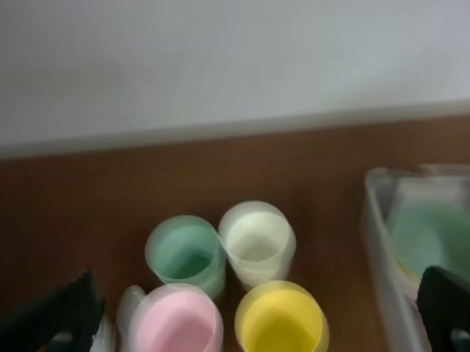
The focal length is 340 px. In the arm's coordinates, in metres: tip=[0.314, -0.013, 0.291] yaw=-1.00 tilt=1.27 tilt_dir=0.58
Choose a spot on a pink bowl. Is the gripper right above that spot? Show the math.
Pink bowl: pixel (176, 324)
Spot straight below the gripper: below the image
Offset right in the image ≈ -0.094 m
Offset up in the image ≈ 0.087 m
Image right, in the arm's axes = (cos(yaw), sin(yaw)) = (cos(-1.00), sin(-1.00)) = (0.540, -0.841)
Image up, in the arm's axes = (-sin(yaw), cos(yaw)) = (0.841, 0.540)
Move = offset right × image right + offset up × image up = -0.094 × (0.540, -0.841) + 0.087 × (0.841, 0.540) = (0.022, 0.126) m
New position = tip + move = (0.314, -0.013) + (0.022, 0.126) = (0.336, 0.113) m
Length of the move = √(0.022² + 0.126²) = 0.128 m
Lined up (within 0.02 m)? 0.128 ≥ 0.02, so no
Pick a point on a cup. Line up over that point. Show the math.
Cup: pixel (185, 258)
Spot straight below the gripper: below the image
Offset right in the image ≈ -0.102 m
Offset up in the image ≈ 0.172 m
Image right, in the arm's axes = (cos(yaw), sin(yaw)) = (cos(-1.00), sin(-1.00)) = (0.540, -0.841)
Image up, in the arm's axes = (-sin(yaw), cos(yaw)) = (0.841, 0.540)
Move = offset right × image right + offset up × image up = -0.102 × (0.540, -0.841) + 0.172 × (0.841, 0.540) = (0.090, 0.179) m
New position = tip + move = (0.314, -0.013) + (0.090, 0.179) = (0.404, 0.166) m
Length of the move = √(0.090² + 0.179²) = 0.200 m
Lined up before the move (within 0.02 m)? 0.200 ≥ 0.02, so no
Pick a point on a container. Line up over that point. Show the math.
Container: pixel (258, 240)
Spot straight below the gripper: below the image
Offset right in the image ≈ -0.012 m
Offset up in the image ≈ 0.187 m
Image right, in the arm's axes = (cos(yaw), sin(yaw)) = (cos(-1.00), sin(-1.00)) = (0.540, -0.841)
Image up, in the arm's axes = (-sin(yaw), cos(yaw)) = (0.841, 0.540)
Move = offset right × image right + offset up × image up = -0.012 × (0.540, -0.841) + 0.187 × (0.841, 0.540) = (0.151, 0.111) m
New position = tip + move = (0.314, -0.013) + (0.151, 0.111) = (0.465, 0.098) m
Length of the move = √(0.151² + 0.111²) = 0.187 m
Lined up before the move (within 0.02 m)? 0.187 ≥ 0.02, so no
